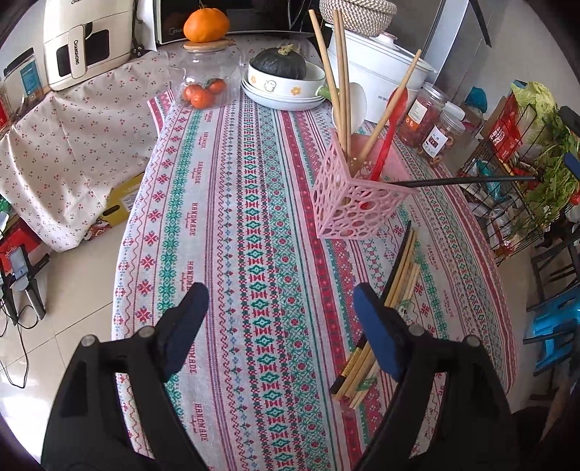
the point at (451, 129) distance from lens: 292 millimetres.
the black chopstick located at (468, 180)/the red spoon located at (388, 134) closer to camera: The black chopstick.
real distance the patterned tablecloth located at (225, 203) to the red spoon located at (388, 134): 197 millimetres.
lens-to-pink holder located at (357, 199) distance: 189 millimetres.
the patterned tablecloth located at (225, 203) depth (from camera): 251 millimetres.
